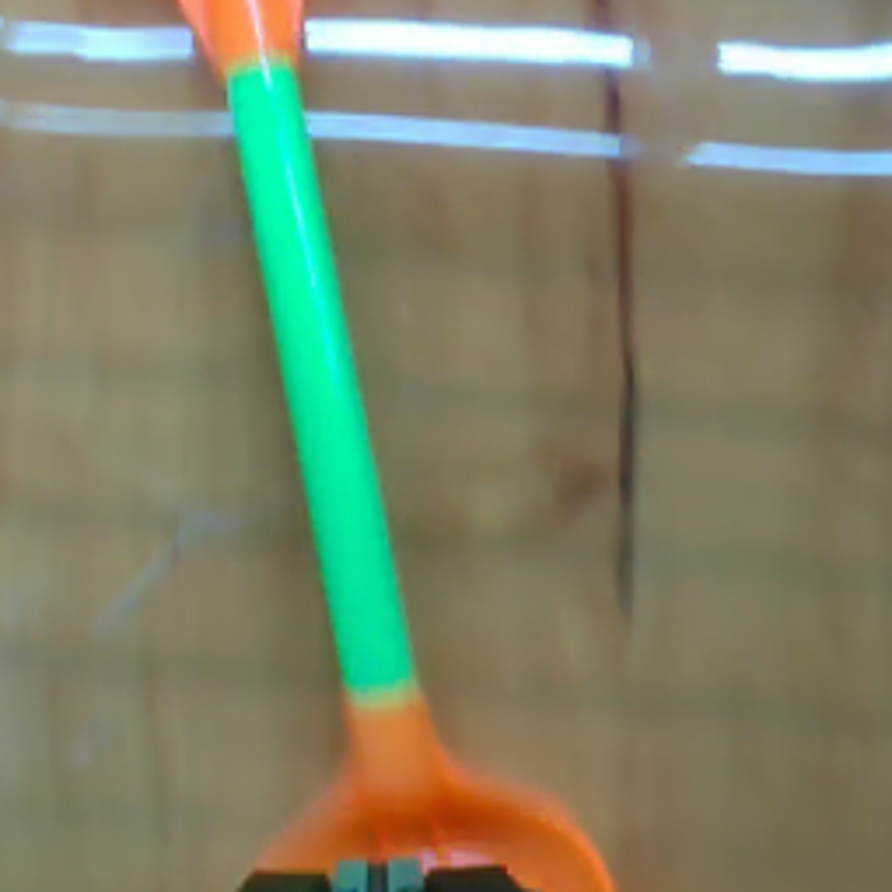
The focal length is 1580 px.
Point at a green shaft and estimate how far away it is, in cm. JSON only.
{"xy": [267, 89], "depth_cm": 42.1}
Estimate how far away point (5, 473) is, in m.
0.441
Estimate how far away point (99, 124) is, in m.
0.440
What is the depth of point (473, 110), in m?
0.443
